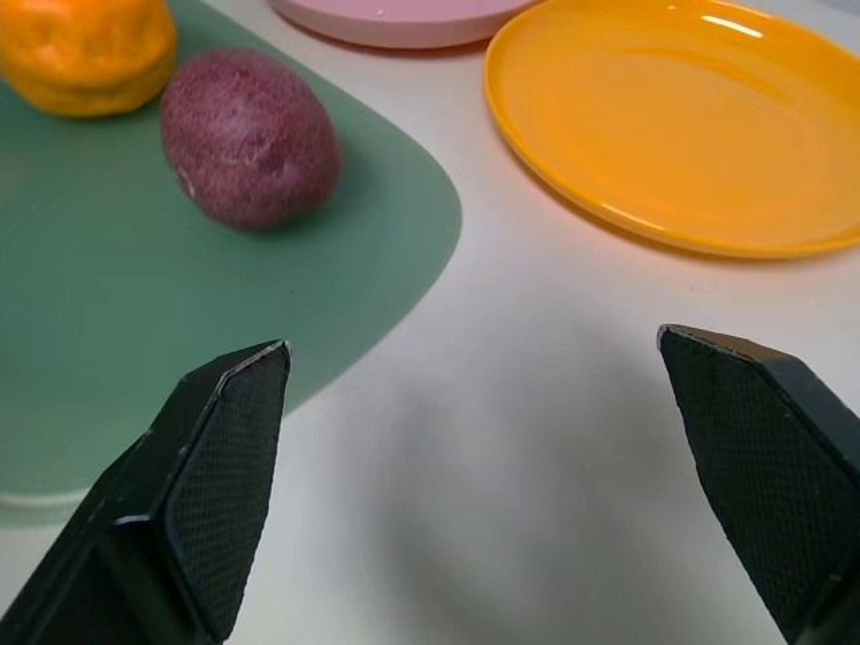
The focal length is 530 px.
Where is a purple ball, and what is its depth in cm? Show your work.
Pixel: (249, 135)
Opposite edges: (208, 50), (286, 222)
Span in pixels = √((286 − 208)² + (222 − 50)²) = 189 px
Physical span ≈ 6.1 cm
Distance = focal length × physical span / span in pixels = 530 × 6.1 / 189 = 17.1 cm
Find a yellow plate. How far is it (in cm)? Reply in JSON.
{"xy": [671, 126], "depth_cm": 26.0}
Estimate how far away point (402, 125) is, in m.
0.258
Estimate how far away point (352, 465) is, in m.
0.157
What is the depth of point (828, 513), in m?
0.061
